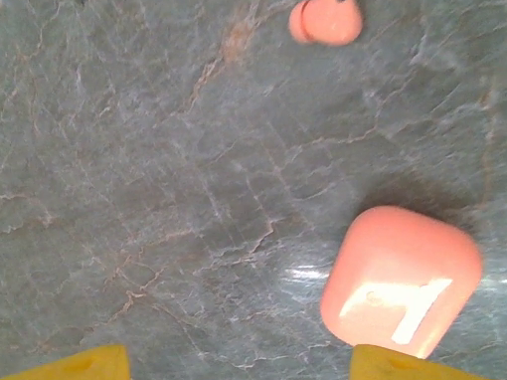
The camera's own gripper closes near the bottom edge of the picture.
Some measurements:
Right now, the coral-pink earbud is 100 mm from the gripper tips.
